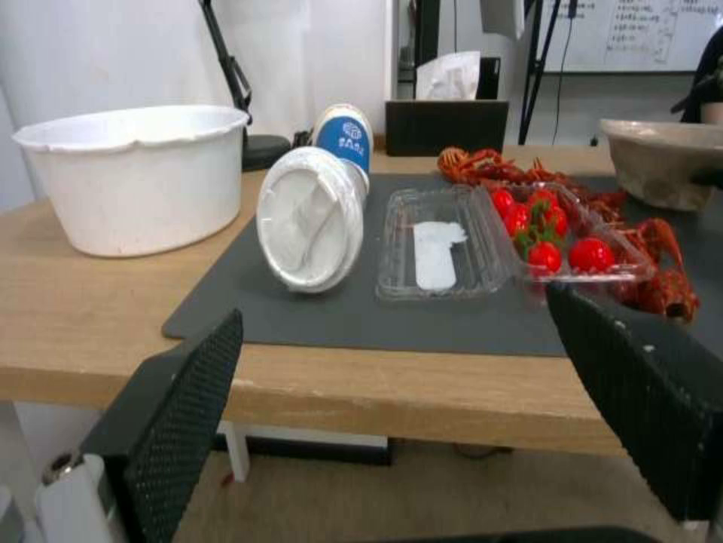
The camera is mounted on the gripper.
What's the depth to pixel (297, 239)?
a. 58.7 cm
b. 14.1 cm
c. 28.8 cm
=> c
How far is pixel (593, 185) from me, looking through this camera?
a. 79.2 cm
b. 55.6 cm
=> b
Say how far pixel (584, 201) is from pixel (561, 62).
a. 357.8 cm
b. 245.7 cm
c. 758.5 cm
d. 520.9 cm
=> b
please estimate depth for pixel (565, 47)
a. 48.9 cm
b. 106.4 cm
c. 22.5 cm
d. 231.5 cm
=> d
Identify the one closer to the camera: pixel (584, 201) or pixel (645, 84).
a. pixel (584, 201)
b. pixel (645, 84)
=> a
